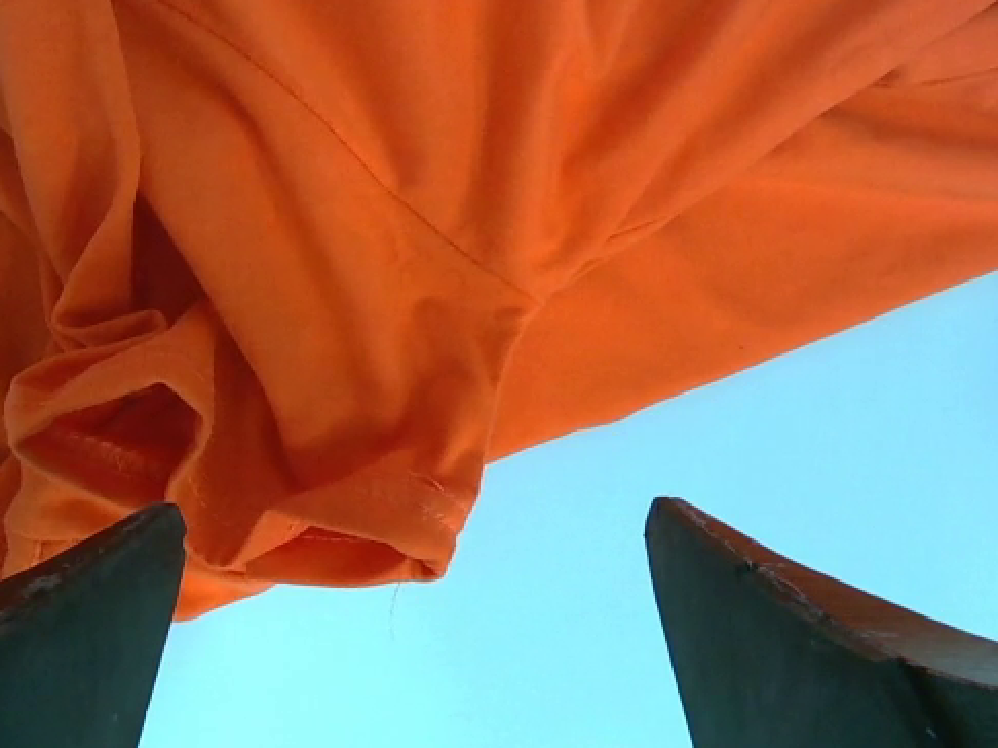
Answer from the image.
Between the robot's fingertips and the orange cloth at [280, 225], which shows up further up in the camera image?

In the camera image, the orange cloth at [280, 225] appears further up.

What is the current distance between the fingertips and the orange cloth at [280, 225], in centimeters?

Looks like 7.0cm.

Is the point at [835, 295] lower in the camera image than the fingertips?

No.

